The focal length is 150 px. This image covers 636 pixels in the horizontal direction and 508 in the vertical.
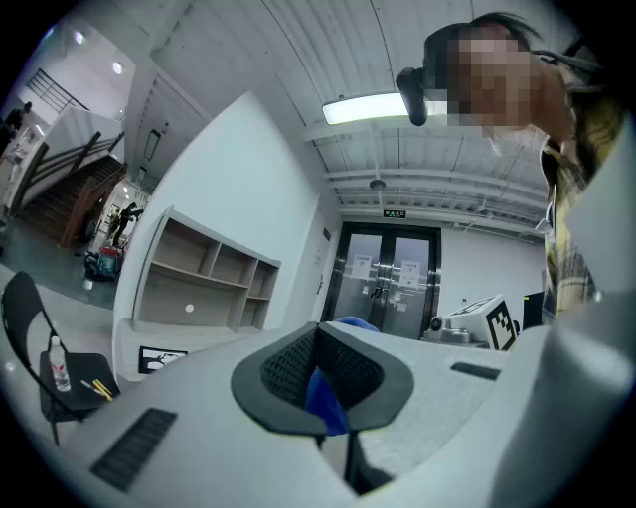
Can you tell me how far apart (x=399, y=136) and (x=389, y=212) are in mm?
1065

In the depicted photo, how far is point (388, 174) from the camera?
1734 mm

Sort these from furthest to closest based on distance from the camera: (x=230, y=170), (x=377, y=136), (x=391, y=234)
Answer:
(x=391, y=234) → (x=377, y=136) → (x=230, y=170)

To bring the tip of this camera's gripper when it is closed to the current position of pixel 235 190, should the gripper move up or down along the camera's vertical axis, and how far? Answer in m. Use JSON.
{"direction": "up", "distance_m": 0.494}

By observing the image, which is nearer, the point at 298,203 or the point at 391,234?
the point at 298,203

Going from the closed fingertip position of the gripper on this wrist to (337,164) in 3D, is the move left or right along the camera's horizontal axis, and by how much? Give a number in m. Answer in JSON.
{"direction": "right", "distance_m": 0.277}

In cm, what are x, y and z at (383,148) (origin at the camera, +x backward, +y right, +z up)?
(-155.0, 80.5, 129.8)

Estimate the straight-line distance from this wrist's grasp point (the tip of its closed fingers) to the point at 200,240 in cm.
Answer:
96.8

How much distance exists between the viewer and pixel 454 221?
2.088 meters

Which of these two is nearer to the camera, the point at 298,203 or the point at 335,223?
the point at 298,203

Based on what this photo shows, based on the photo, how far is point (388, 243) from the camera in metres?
2.744

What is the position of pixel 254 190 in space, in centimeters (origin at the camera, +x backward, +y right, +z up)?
(-108.2, -49.6, 48.9)

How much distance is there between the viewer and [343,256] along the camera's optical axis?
2942 mm

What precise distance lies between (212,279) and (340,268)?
2.384 meters

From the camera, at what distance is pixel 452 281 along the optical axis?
6.663ft

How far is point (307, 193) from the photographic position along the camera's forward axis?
1767 mm

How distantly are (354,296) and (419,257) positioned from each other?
141.4 centimetres

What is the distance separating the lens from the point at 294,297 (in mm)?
1829

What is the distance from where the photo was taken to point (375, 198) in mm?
2522

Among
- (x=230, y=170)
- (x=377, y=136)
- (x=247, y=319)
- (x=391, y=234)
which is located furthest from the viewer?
(x=391, y=234)

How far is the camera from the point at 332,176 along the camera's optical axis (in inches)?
81.65

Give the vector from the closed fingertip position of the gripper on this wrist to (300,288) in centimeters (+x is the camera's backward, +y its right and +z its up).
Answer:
(-183.3, -23.7, -41.6)

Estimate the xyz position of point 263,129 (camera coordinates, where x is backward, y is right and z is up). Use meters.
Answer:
(-1.017, -0.457, 1.048)

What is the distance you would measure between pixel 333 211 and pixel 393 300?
6.137 feet

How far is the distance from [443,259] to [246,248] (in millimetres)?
2979

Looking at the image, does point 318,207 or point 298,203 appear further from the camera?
point 318,207

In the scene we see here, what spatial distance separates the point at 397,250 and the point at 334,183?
1687 millimetres
